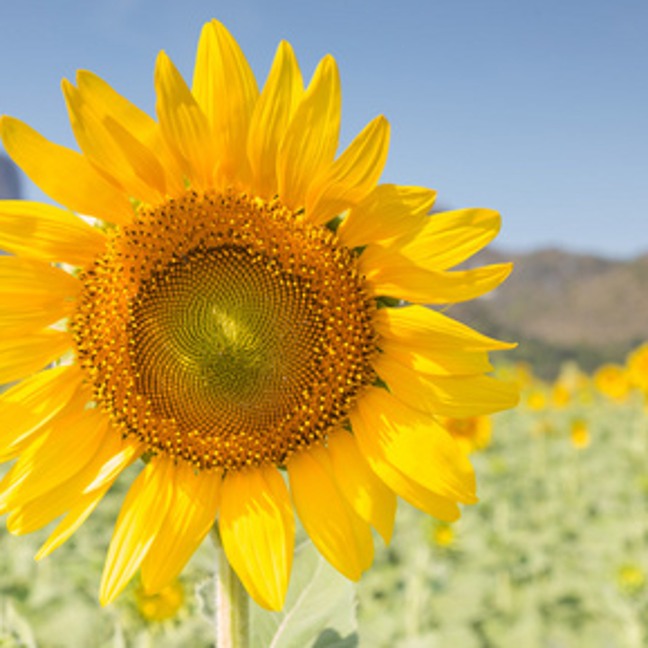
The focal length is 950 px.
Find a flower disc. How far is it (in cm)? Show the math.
Pixel: (225, 330)
Opposite edges: (84, 308), (371, 355)
Apparent size = √((371 - 84)² + (355 - 308)²) = 291 px
Real size ≈ 10.1 cm
Depth = focal length × real size / apparent size = 950 × 10.1 / 291 = 33.0 cm
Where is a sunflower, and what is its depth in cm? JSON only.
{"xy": [211, 326], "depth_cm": 34.0}
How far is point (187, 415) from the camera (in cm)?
33.6
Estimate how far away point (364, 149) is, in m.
0.296
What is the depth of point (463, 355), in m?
0.304
